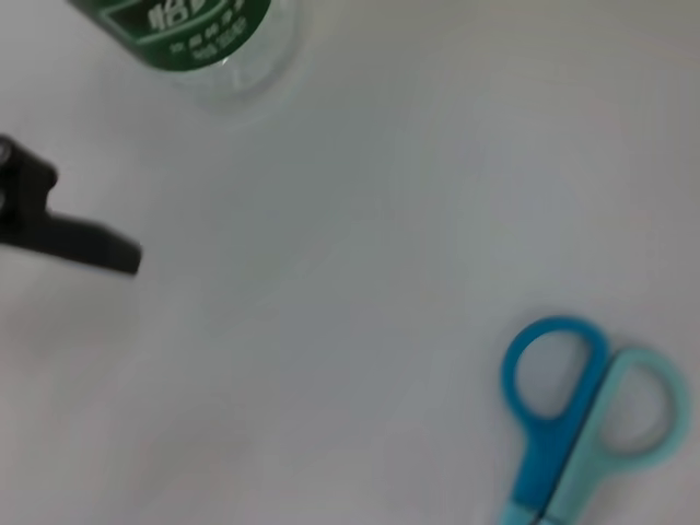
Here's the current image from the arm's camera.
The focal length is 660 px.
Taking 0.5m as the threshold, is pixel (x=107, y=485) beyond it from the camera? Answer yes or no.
No.
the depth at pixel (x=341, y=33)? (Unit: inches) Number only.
9.0
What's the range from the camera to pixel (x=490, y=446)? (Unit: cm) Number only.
20.1
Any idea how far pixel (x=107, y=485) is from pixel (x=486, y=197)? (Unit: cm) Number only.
16.0
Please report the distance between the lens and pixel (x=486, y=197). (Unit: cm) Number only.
21.1
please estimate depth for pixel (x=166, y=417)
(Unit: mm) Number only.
226
